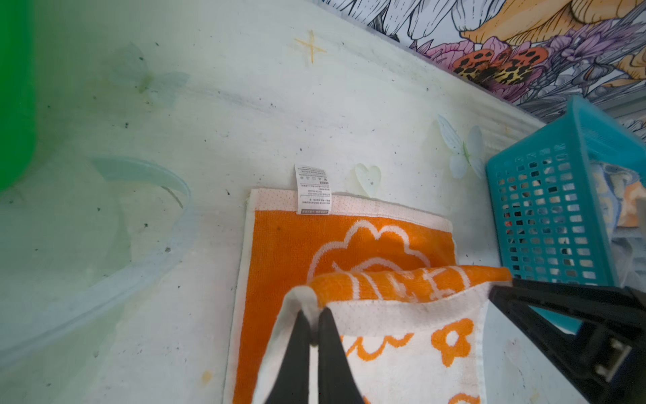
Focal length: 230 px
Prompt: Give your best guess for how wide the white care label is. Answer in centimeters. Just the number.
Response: 3

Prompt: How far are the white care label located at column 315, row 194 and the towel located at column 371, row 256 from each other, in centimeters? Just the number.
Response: 8

